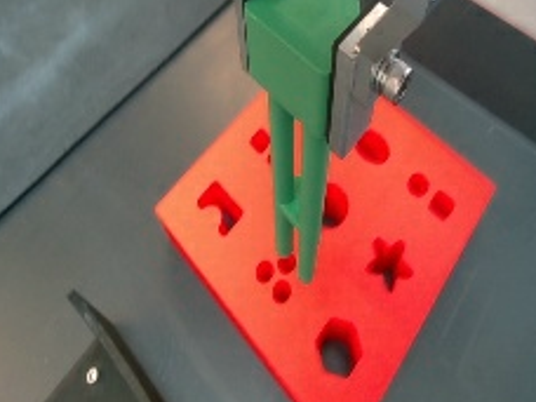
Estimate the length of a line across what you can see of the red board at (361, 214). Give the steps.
Physical span ≈ 23.0 cm
Edges: (247, 335), (436, 136)
Span in the image = √((436 − 247)² + (335 − 136)²) = 274 px
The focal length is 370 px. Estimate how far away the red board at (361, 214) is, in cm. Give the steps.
Depth = focal length × physical span / span in the image = 370 × 23.0 / 274 = 31.1 cm
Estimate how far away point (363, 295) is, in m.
0.302
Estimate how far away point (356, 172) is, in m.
0.350
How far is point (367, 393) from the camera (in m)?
0.270
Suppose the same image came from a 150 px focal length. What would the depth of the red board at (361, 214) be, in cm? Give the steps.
Depth = focal length × physical span / span in the image = 150 × 23.0 / 274 = 12.6 cm
